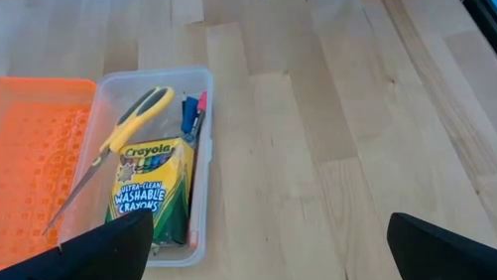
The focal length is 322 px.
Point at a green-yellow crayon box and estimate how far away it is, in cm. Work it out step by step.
Pixel: (151, 188)
Opposite edges: (113, 184), (190, 192)
Apparent span = sqrt((190 - 113)^2 + (192 - 184)^2) = 77 px
True span: about 7.5 cm
Distance from the camera = focal length * true span / apparent span = 322 * 7.5 / 77 = 31.4 cm
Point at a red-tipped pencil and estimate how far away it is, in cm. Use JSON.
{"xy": [201, 101], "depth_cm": 35.4}
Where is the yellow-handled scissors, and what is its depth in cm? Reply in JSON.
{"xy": [125, 123], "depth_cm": 34.4}
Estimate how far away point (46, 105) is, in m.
0.39
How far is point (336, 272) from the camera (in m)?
0.28
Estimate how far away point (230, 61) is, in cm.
40.3
